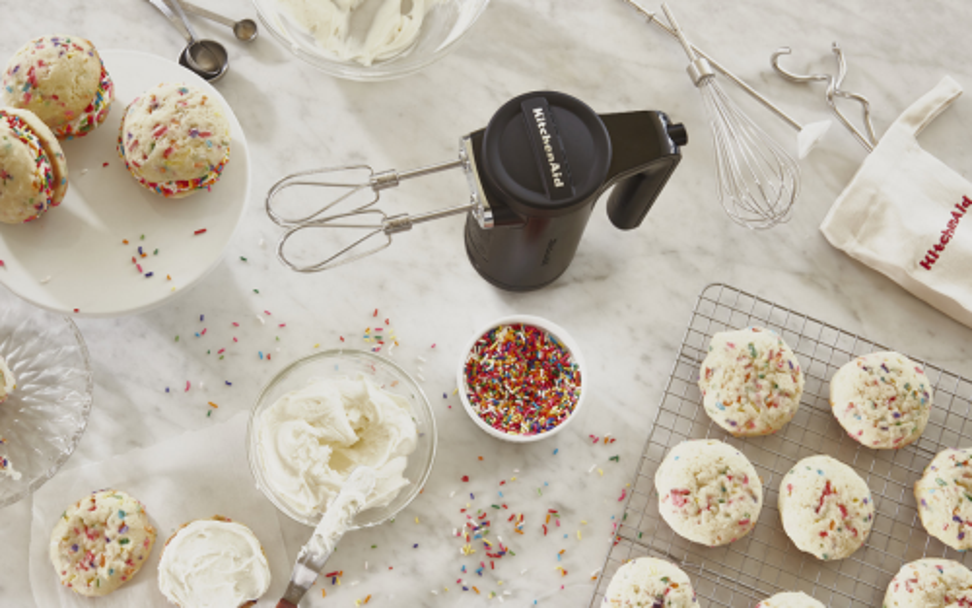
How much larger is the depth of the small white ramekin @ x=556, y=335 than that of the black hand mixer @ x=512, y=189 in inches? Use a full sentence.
The additional distance from the camera to the small white ramekin @ x=556, y=335, beyond the black hand mixer @ x=512, y=189, is 4.9 inches.
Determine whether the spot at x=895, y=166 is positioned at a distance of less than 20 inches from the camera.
No
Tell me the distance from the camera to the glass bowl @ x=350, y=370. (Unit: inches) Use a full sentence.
The glass bowl @ x=350, y=370 appears at a camera distance of 34.0 inches.
